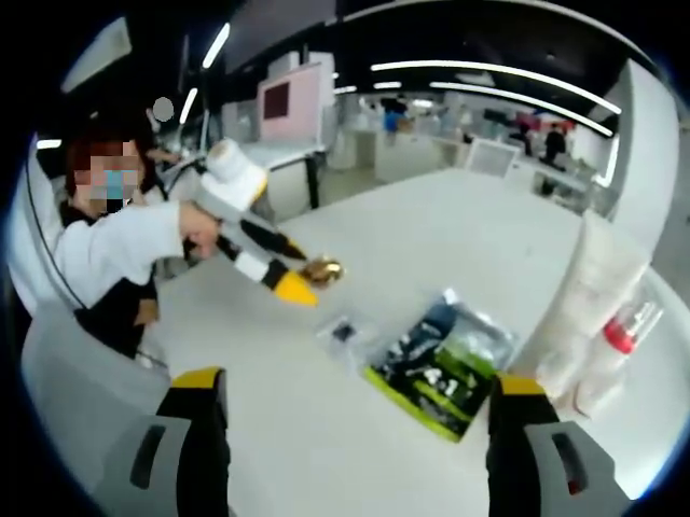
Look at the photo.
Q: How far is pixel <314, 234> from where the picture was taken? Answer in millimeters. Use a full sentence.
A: From where the picture was taken, pixel <314, 234> is about 433 millimeters away.
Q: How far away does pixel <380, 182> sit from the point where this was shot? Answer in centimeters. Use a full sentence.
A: The distance between the lens and pixel <380, 182> is 273.6 centimeters.
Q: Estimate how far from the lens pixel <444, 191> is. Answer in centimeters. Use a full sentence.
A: Pixel <444, 191> has a depth from the camera of 64.5 centimeters.
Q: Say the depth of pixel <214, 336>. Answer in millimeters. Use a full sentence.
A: Pixel <214, 336> appears at a camera distance of 239 millimeters.
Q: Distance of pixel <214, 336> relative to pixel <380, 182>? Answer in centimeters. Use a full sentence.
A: Taking depth into account, pixel <380, 182> and pixel <214, 336> are 279.5 centimeters apart.
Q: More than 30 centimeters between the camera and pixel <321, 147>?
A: yep
